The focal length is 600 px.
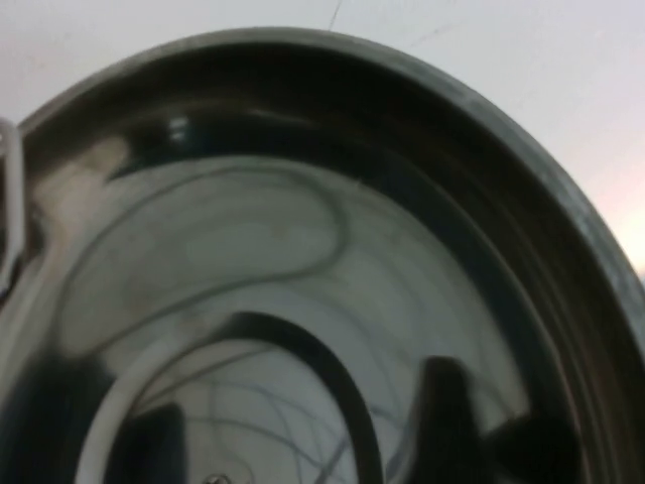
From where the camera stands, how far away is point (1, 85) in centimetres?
37.8
